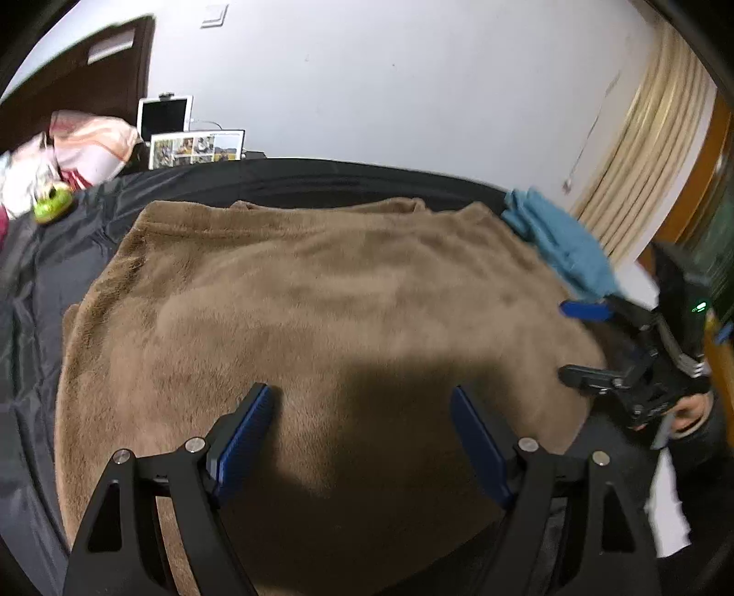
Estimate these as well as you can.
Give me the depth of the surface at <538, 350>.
7.2 inches
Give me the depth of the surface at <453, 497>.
4.2 inches
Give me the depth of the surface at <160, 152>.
21.3 inches
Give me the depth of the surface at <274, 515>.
3.4 inches
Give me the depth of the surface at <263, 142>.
32.8 inches
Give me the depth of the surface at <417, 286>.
7.7 inches
